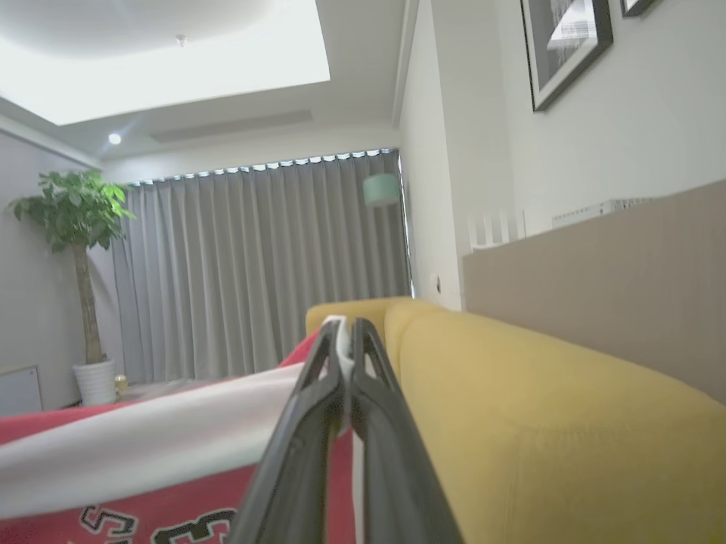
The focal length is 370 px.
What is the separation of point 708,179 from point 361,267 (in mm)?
3069

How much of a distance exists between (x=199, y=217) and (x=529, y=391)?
151.88 inches

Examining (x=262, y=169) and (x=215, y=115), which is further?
(x=262, y=169)

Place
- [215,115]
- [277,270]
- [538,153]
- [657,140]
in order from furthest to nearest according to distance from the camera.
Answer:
[277,270]
[215,115]
[538,153]
[657,140]

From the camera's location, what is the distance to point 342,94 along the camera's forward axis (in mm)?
3257

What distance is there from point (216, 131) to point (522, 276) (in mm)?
3421

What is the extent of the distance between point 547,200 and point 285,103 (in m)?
2.56

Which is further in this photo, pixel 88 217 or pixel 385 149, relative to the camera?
pixel 385 149

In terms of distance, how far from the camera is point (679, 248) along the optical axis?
0.51 m

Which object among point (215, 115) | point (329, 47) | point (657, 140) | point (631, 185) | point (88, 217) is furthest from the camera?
point (215, 115)

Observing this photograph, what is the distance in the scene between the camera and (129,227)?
12.239 feet

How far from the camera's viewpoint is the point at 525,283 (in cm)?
103.8

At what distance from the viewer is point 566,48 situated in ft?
3.80

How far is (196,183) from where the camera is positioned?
3767 millimetres

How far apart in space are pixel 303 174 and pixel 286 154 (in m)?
0.26

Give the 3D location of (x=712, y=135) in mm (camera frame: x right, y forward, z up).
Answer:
(657, 725, 257)

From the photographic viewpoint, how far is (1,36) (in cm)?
209.1

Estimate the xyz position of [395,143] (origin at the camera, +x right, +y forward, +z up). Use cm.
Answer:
(31.5, 375.7, 125.0)

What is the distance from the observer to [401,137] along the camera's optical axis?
346.1cm

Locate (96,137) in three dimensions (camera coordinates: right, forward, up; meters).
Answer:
(-2.438, 3.339, 1.233)

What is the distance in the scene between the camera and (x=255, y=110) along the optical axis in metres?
3.32

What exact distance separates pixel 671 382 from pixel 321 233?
3.45m

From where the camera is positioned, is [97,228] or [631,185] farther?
[97,228]
